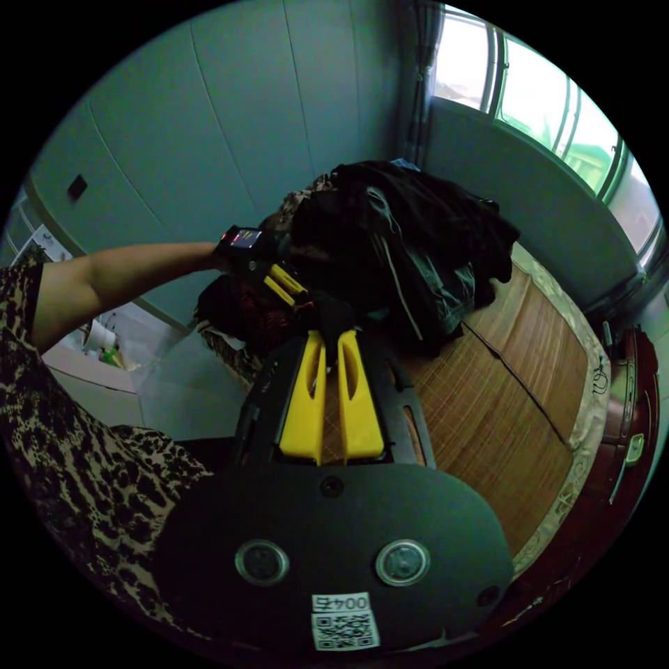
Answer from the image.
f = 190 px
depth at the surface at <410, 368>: 85.4cm.
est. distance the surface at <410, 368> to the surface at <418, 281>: 39.1cm.
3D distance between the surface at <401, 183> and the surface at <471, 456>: 129.2cm.
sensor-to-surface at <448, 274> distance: 73.2cm.
